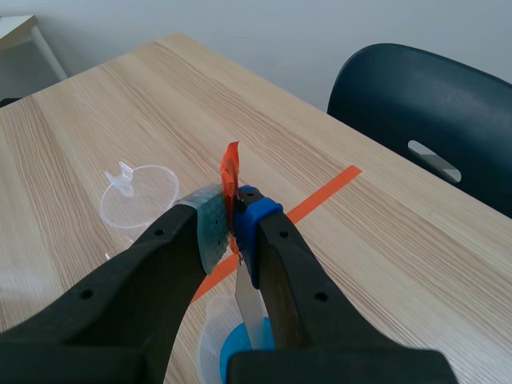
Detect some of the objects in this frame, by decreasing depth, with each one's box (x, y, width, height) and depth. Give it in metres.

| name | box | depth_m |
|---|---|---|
| white table | [0, 15, 68, 66] | 1.043 |
| dark blue chair | [327, 44, 185, 174] | 0.478 |
| clear container | [99, 162, 80, 80] | 0.413 |
| orange tape strip | [193, 166, 169, 136] | 0.383 |
| clear container | [197, 296, 77, 88] | 0.334 |
| blue round object | [219, 318, 55, 66] | 0.305 |

